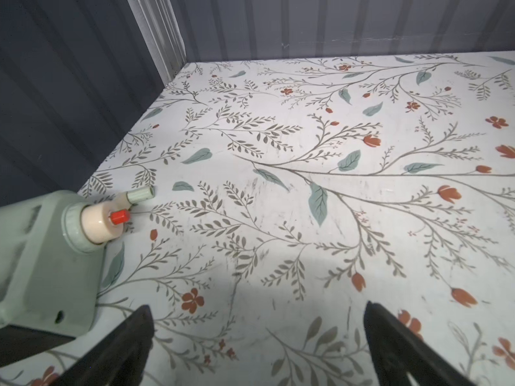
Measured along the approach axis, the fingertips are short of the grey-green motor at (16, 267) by 0.9 inches.
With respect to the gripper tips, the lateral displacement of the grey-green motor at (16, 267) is 4.7 inches to the left.
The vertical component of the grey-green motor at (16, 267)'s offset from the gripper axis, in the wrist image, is 0.3 inches up.
